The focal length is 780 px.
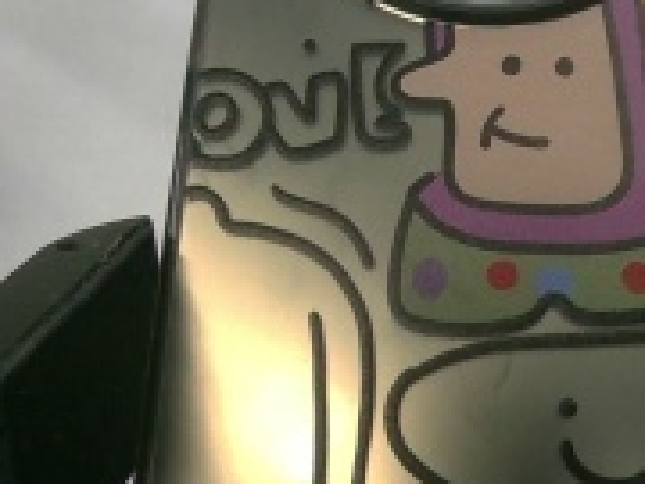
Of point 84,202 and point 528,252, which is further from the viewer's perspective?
point 84,202

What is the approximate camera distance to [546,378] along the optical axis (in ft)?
0.25

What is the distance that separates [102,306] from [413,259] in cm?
3.2

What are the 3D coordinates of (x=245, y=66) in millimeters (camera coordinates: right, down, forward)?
(-9, -21, 96)

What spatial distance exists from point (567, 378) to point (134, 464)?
1.86 inches

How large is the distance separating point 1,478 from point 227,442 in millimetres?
22

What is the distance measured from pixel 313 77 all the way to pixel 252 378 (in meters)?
0.04

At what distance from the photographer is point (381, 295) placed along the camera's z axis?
8.2 cm

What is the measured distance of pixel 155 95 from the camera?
0.25 meters

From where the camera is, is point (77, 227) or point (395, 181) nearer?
point (395, 181)

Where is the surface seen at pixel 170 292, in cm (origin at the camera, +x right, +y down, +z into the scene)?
(-1.6, 0.6, 8.8)

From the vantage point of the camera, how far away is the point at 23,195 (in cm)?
26.7

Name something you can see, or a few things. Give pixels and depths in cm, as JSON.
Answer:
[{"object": "plate", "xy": [514, 202], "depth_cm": 8.3}]

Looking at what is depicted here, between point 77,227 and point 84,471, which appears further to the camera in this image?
point 77,227

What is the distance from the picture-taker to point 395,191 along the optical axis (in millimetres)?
86

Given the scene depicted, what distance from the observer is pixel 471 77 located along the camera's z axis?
90mm

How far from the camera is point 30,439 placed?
0.231ft

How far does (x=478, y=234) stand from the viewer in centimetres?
8.3
